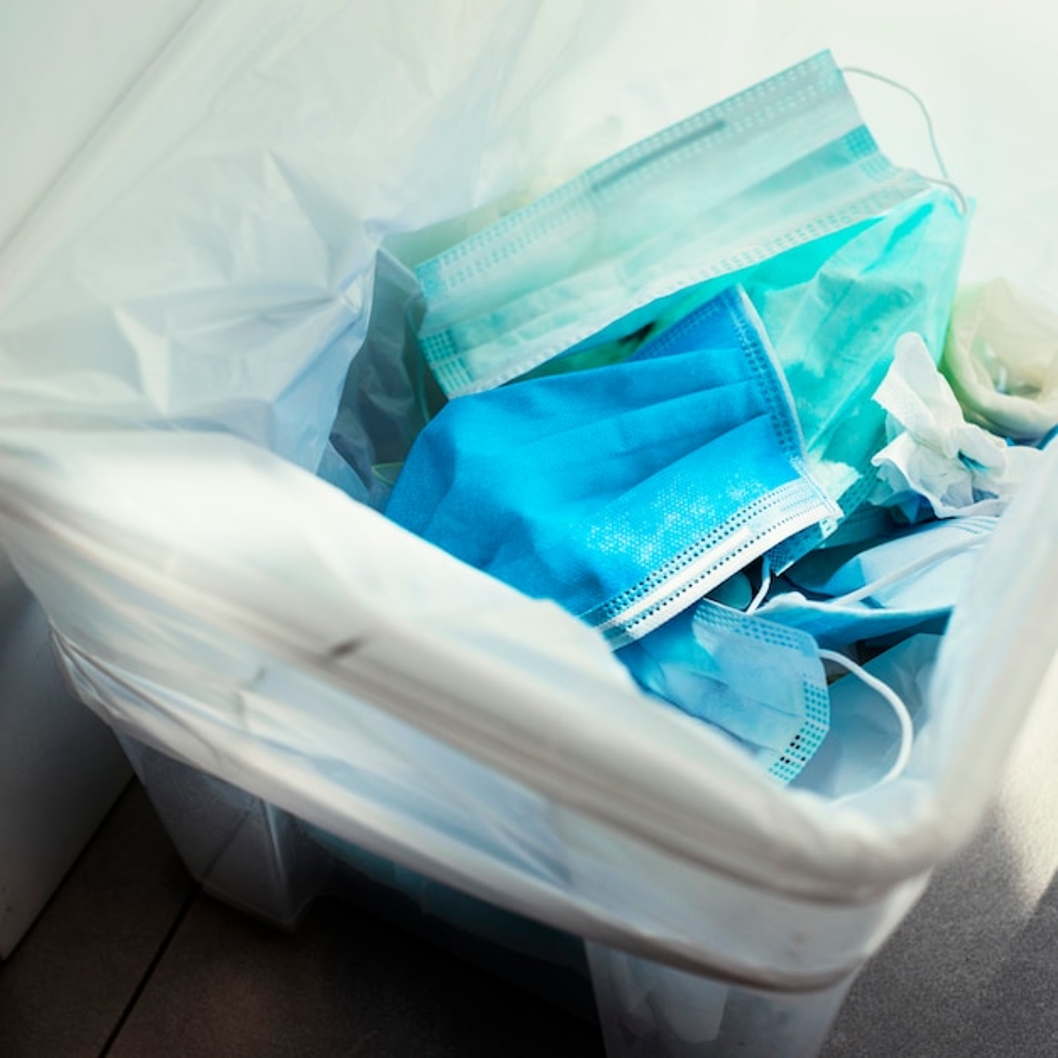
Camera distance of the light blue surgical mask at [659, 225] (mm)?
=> Approximately 678 millimeters.
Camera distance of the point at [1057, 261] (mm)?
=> Approximately 731 millimeters.
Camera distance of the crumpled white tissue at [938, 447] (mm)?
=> Approximately 641 millimeters.
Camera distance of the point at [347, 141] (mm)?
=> Approximately 618 millimeters.
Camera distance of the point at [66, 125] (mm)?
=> Approximately 592 millimeters.
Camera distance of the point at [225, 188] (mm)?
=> Approximately 592 millimeters.
